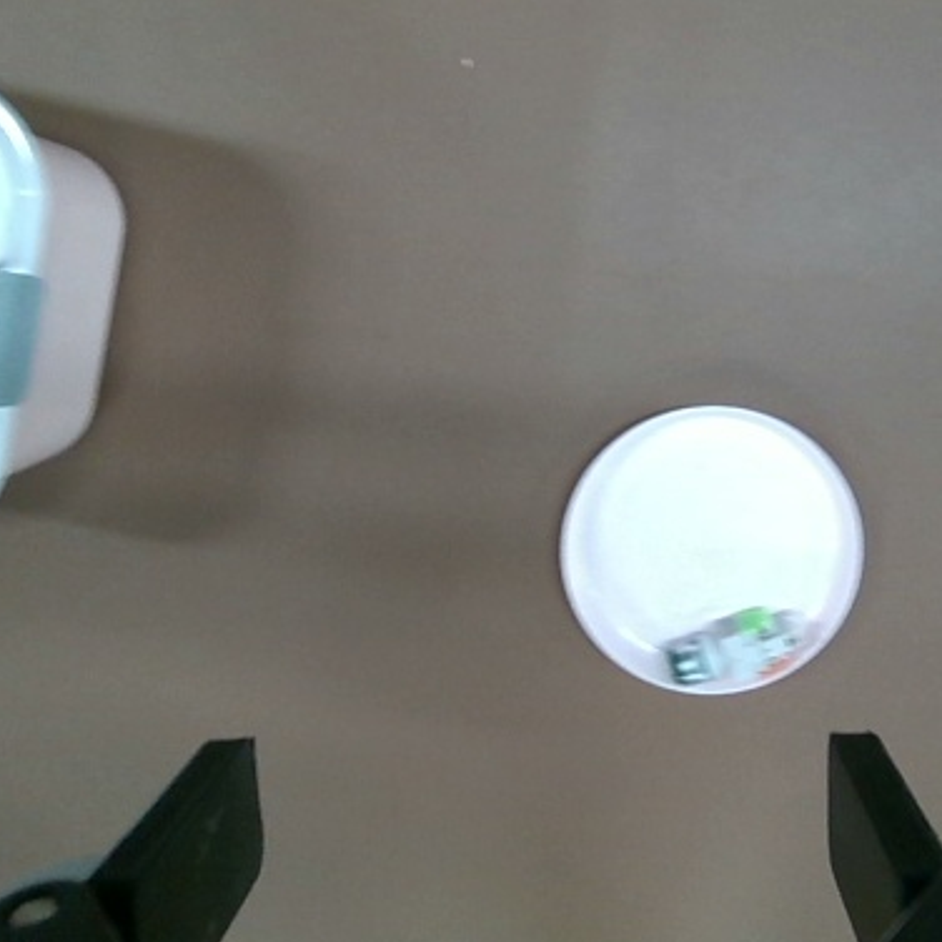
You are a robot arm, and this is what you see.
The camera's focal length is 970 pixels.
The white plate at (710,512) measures 18.8 cm across.
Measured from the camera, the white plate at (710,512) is 61.4 cm away.
